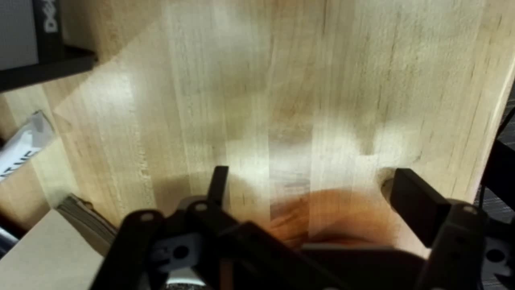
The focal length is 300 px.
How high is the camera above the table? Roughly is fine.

16 cm

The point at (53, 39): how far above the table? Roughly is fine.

3 cm

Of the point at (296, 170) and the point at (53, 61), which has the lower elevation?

the point at (296, 170)

